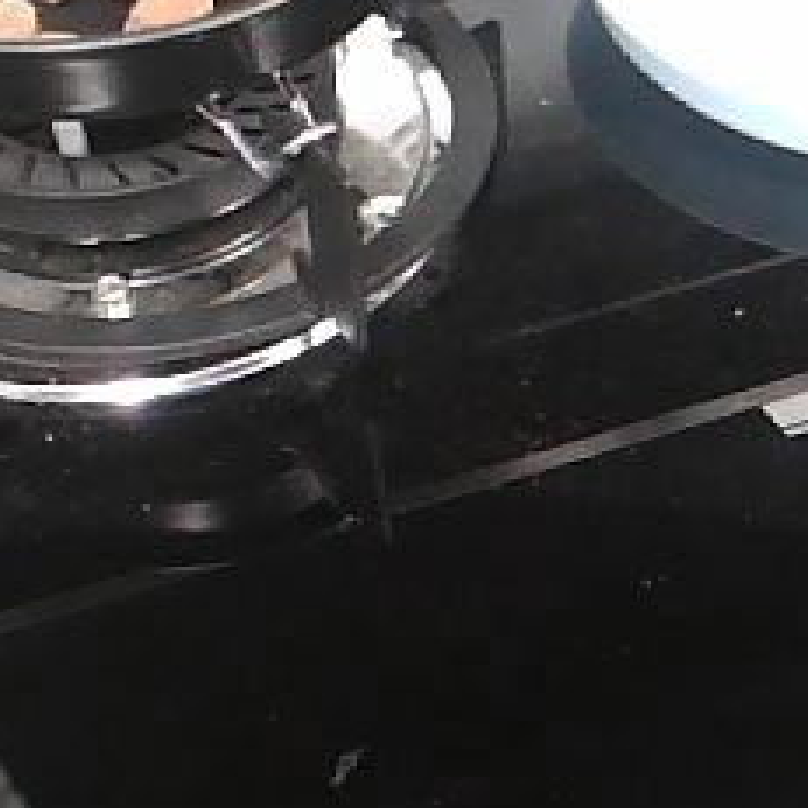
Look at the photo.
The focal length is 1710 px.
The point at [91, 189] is 3.8 cm above the countertop.
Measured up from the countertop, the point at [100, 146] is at 3.4 cm.
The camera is 29.1 cm above the countertop.
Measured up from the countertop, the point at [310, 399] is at 0.0 cm.
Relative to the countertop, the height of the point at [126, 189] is 3.8 cm.
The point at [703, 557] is 0.0 cm above the countertop.
